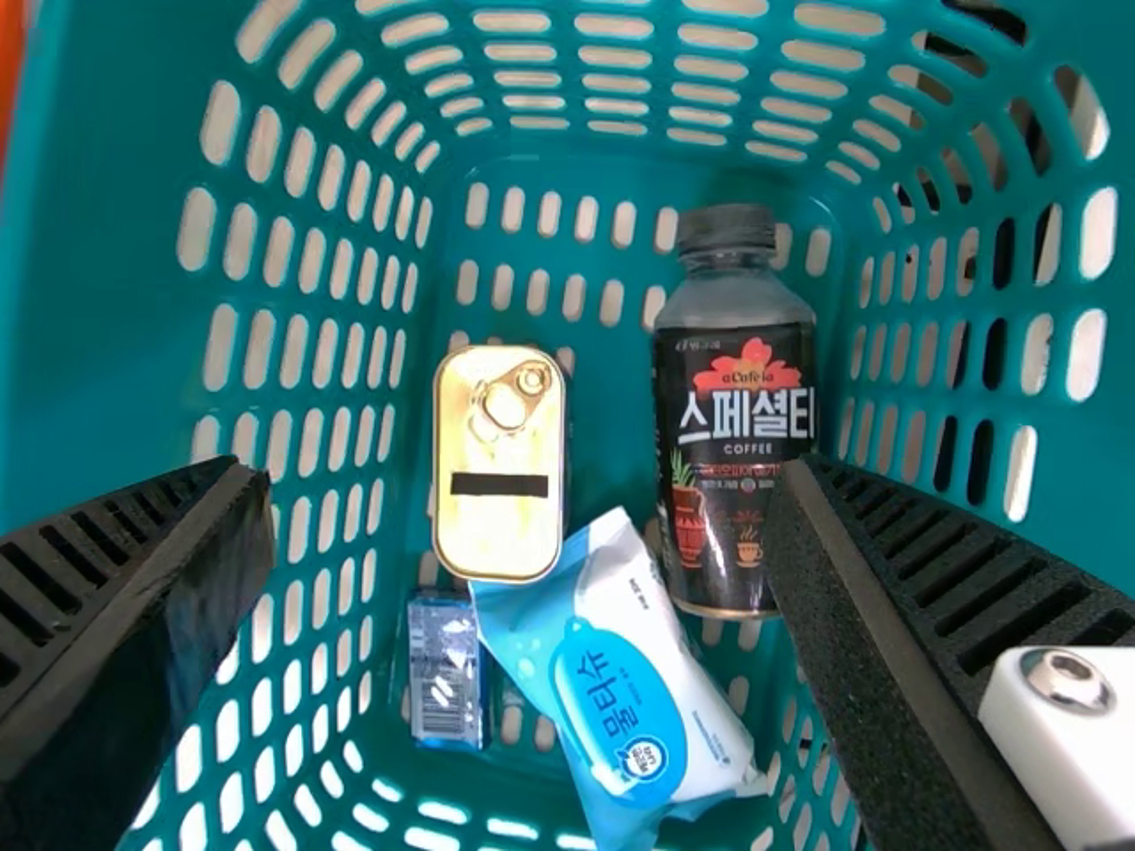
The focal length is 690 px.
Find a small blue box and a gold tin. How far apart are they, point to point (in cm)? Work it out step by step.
Small blue box: at (446, 671), depth ≈ 32.9 cm
Gold tin: at (500, 465), depth ≈ 29.3 cm
Offset across the image ≈ 10.5 cm
Depth offset = 32.9 - 29.3 = 3.6 cm
Total distance = √(offset across the image² + depth offset²) = √(10.5² + 3.6²) = 11.1 cm
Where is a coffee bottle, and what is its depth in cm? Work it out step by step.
Pixel: (736, 445)
Edge pixels: (735, 204), (735, 617)
Size in pixels = 617 - 204 = 413 px
Actual size ≈ 16.3 cm
Distance from the camera = focal length · actual size / size in pixels = 690 · 16.3 / 413 = 27.2 cm
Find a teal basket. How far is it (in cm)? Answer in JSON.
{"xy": [107, 233], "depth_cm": 16.1}
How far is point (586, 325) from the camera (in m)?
0.336
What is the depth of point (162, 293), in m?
0.181
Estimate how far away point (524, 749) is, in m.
0.352
